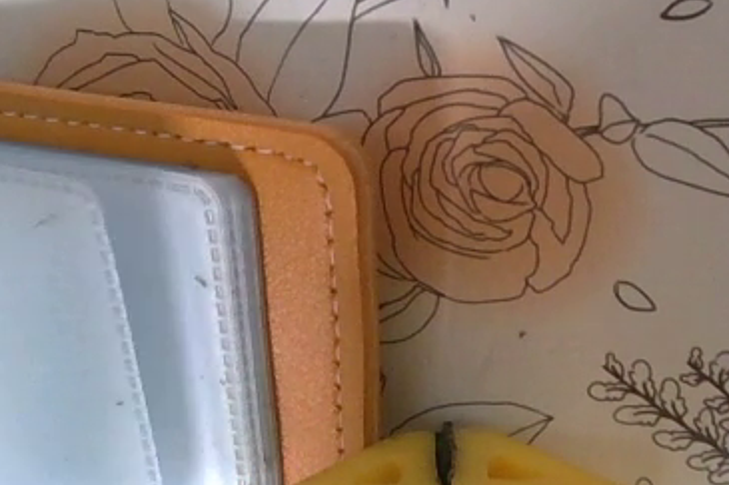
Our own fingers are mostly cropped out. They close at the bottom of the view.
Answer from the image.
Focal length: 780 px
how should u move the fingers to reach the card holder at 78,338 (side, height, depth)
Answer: 1.7 inches to the left, 0.7 inches up, 0.1 inches forward
